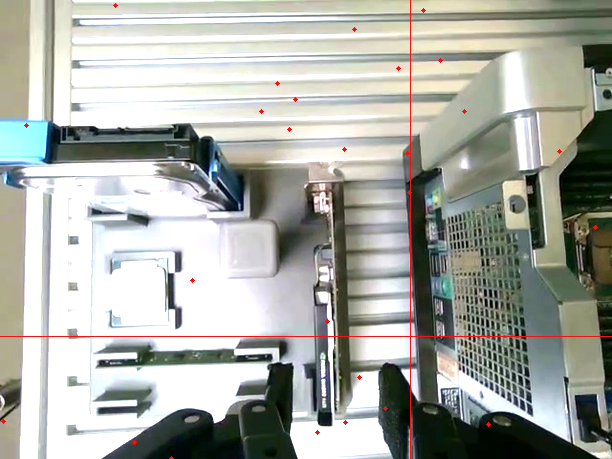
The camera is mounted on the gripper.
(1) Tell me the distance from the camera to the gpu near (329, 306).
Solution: 24.8 cm
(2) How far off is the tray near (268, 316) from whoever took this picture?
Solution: 32.2 cm
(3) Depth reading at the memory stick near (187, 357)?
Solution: 30.4 cm
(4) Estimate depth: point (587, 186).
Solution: 32.3 cm
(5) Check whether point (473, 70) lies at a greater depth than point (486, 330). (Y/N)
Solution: Y
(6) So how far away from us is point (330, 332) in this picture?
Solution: 24.7 cm
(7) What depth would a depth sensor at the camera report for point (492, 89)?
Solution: 18.4 cm
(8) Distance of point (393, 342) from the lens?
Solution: 32.8 cm
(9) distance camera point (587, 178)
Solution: 32.3 cm
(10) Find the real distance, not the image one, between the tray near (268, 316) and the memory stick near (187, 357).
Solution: 7.3 cm
